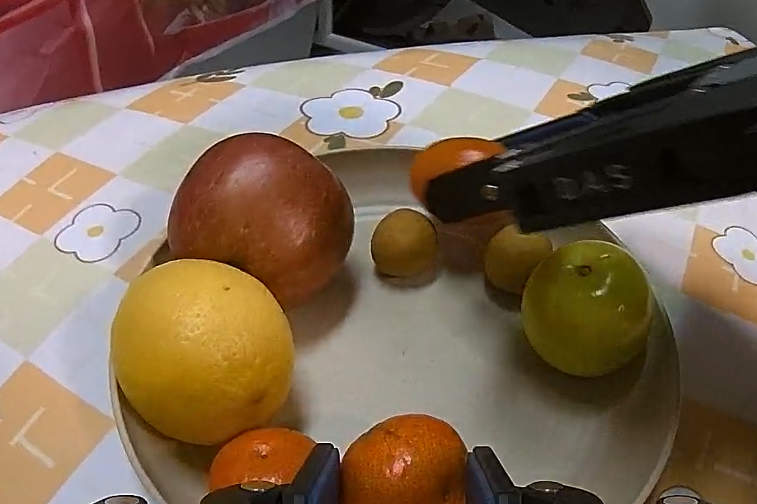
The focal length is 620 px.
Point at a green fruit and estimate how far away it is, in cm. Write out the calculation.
Location: (586, 307)
Edges: (587, 239), (587, 378)
Size in pixels = 378 − 239 = 139 px
Physical size ≈ 4.8 cm
Distance from the camera = focal length × physical size ÷ size in pixels = 620 × 4.8 ÷ 139 = 21.4 cm
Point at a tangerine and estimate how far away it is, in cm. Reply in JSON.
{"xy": [403, 483], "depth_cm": 15.4}
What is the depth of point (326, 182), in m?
0.211
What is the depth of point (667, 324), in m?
0.208
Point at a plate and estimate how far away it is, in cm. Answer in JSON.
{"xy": [659, 383], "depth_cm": 19.9}
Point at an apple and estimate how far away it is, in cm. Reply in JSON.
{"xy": [260, 227], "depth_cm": 19.5}
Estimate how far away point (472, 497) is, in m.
0.142
